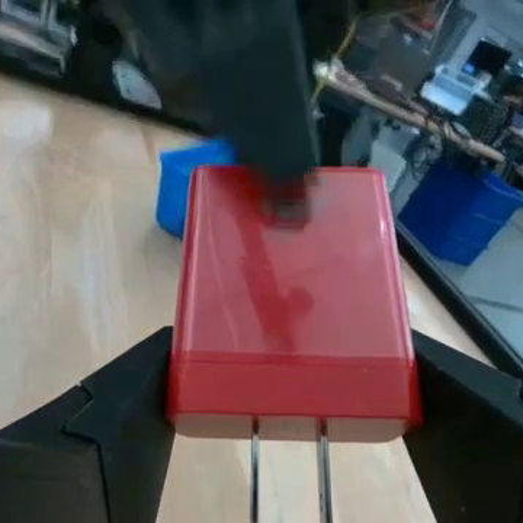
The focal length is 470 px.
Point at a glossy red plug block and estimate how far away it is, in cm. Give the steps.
Position in the image: (294, 356)
Edges: (177, 303), (404, 305)
Size in pixels = sqrt((404 - 177)^2 + (305 - 303)^2) = 227 px
Actual size: about 4.3 cm
Distance = focal length * actual size / size in pixels = 470 * 4.3 / 227 = 8.9 cm
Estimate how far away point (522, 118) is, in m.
4.975
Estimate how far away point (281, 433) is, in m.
0.087
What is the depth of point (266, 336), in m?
0.085
